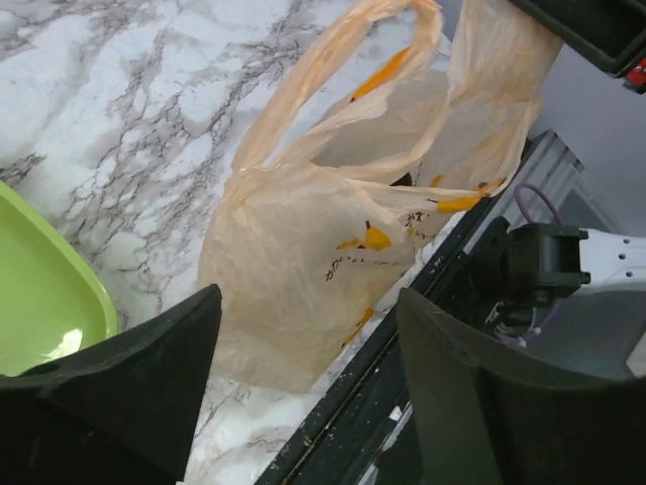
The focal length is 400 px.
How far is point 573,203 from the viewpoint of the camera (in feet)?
2.102

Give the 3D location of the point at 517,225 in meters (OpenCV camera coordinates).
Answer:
(0.287, -0.032, 0.589)

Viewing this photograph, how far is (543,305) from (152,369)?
431mm

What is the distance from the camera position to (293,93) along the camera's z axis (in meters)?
0.206

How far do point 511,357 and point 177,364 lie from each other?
7.9 cm

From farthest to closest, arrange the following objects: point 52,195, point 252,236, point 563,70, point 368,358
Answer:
point 563,70 → point 368,358 → point 52,195 → point 252,236

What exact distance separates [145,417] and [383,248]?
8.45 inches

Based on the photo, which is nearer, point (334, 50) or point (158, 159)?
point (334, 50)

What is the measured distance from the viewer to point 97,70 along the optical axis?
16.53 inches

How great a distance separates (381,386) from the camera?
46.2 centimetres

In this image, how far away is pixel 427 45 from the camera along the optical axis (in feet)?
0.690

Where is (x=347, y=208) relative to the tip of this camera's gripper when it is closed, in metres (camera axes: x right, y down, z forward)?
(0.020, -0.042, 0.094)

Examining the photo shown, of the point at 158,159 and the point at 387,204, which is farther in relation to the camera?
the point at 158,159

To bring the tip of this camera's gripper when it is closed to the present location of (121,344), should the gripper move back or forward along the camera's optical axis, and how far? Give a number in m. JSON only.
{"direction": "back", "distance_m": 0.059}

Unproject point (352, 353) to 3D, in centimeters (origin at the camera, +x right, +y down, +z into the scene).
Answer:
(3.1, 12.2, 45.7)

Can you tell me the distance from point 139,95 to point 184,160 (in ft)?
0.282

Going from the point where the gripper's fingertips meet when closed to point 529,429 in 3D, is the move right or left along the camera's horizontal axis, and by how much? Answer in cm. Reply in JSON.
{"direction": "right", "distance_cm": 3.4}

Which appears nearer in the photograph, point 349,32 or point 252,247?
point 349,32

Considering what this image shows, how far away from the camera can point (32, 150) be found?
0.382 m

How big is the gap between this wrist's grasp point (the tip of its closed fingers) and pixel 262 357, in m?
0.189

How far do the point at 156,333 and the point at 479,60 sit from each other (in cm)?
22.3

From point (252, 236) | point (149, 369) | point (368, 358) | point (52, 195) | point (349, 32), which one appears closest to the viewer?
point (149, 369)

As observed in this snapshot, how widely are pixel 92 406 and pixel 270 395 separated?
37.3 centimetres

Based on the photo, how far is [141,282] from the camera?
393 millimetres

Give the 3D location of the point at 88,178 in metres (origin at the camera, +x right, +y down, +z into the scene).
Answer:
(-0.240, -0.070, 0.395)

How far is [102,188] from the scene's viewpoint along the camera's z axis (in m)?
0.398

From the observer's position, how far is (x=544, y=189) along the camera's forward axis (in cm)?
62.3
